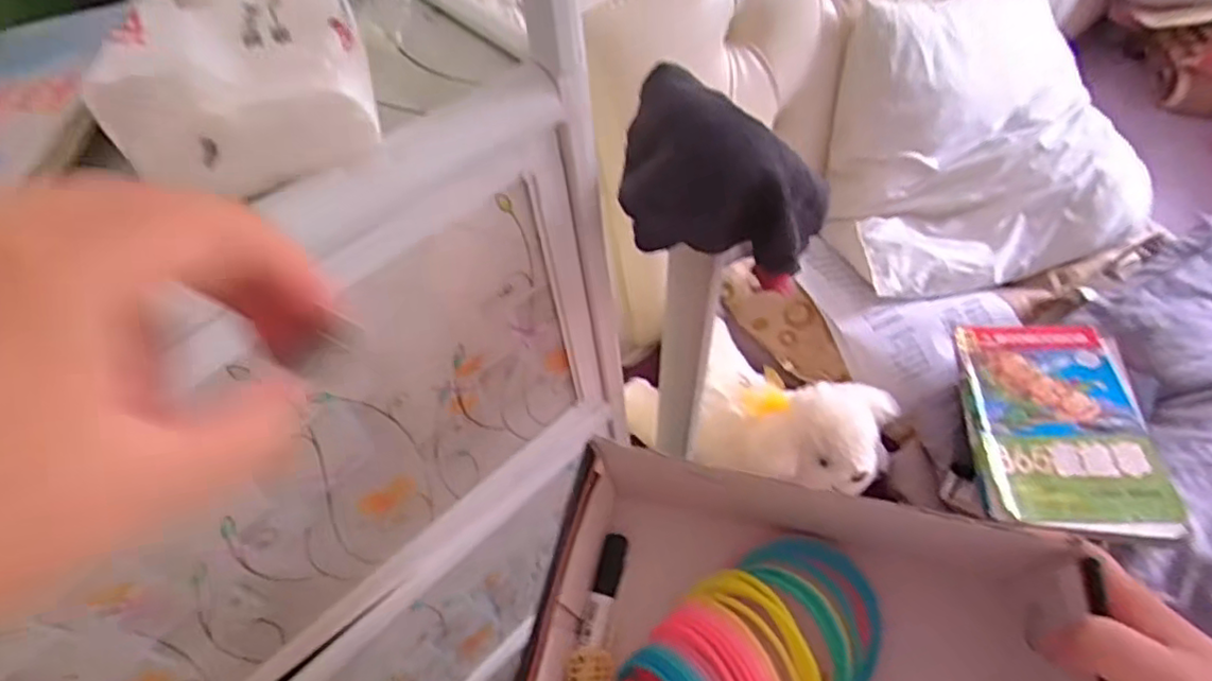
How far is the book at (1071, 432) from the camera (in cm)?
71.0
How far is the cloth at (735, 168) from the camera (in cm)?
39.0
